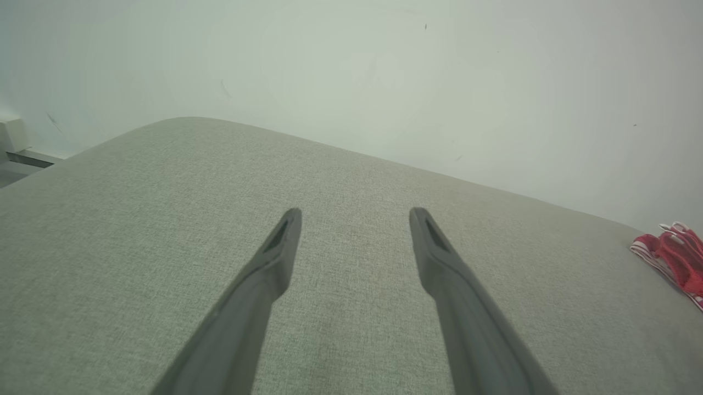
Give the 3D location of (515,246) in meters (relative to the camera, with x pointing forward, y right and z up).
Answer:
(0.333, 0.205, -0.049)

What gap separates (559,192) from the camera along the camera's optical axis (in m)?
0.712

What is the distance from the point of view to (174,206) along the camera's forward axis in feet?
0.832

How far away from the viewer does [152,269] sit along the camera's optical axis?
0.651 ft

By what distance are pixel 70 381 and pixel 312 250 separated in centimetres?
17.3

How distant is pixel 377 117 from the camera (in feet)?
2.083

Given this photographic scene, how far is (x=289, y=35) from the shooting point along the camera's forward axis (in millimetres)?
555

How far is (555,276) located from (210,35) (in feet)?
2.460

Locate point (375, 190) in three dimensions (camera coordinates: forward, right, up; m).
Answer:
(0.359, 0.031, 0.024)

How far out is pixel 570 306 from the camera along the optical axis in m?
0.268

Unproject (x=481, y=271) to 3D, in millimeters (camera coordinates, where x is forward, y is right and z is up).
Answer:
(277, 134, -66)

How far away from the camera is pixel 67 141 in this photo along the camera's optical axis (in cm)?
69.0

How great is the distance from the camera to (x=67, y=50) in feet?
1.877

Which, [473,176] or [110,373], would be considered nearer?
[110,373]

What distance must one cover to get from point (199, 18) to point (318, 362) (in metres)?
0.692

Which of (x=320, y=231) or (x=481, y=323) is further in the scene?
(x=320, y=231)

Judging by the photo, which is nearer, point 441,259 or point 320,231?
point 441,259

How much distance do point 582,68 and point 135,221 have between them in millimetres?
835

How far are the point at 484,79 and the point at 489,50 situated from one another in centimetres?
5.6

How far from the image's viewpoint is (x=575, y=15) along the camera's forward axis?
0.515m

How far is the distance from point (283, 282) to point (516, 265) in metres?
0.301

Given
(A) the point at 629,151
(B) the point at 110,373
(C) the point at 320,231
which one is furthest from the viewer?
(A) the point at 629,151

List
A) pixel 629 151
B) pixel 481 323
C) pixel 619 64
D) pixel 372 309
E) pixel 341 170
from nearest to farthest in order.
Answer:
pixel 481 323 → pixel 372 309 → pixel 341 170 → pixel 619 64 → pixel 629 151
